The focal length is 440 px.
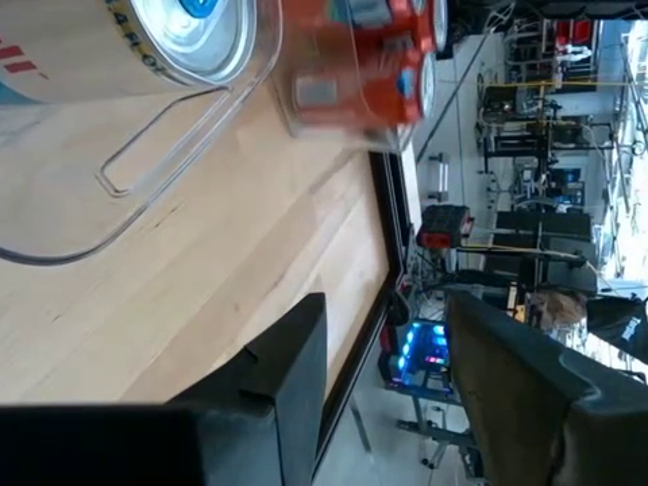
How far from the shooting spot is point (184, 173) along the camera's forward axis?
0.311 metres

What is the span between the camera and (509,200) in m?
4.176

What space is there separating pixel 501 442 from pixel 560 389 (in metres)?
0.022

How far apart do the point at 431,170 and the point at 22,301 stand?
333.0 cm

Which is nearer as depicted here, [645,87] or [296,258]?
[296,258]

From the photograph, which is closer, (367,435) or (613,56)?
(367,435)

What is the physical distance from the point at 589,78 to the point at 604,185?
980 millimetres

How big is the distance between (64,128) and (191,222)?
0.343 feet

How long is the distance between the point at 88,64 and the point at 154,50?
2.5cm

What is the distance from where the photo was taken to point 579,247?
339.8 centimetres

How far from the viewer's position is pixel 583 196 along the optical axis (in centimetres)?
405.6

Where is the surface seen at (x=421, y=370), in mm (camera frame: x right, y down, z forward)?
(607, 789, 2702)

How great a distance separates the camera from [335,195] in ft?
1.717

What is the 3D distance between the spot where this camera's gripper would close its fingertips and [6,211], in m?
0.198

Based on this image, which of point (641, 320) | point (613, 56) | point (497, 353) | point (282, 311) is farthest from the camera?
point (613, 56)

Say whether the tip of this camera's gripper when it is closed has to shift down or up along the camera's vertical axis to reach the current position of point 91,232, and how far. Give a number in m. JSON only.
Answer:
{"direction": "up", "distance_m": 0.024}

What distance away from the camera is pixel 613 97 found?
386.6 cm

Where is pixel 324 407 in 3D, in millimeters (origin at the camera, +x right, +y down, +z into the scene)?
(1, 197, 528)

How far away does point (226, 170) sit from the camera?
350 mm

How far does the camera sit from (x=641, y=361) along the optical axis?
98.21 inches

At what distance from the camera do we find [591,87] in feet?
12.819

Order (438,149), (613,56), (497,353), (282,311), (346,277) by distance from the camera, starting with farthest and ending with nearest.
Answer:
(613,56), (438,149), (346,277), (282,311), (497,353)

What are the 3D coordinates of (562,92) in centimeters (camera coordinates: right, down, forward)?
(221.2, -139.7, 398.7)

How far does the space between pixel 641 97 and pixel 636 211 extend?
1011 mm

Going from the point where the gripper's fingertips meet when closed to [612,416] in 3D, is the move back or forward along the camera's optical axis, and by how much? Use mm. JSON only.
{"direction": "back", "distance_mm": 59}

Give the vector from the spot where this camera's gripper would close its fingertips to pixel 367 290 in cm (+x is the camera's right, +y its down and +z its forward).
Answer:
(4.9, 5.0, 52.1)

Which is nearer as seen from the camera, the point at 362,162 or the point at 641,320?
the point at 362,162
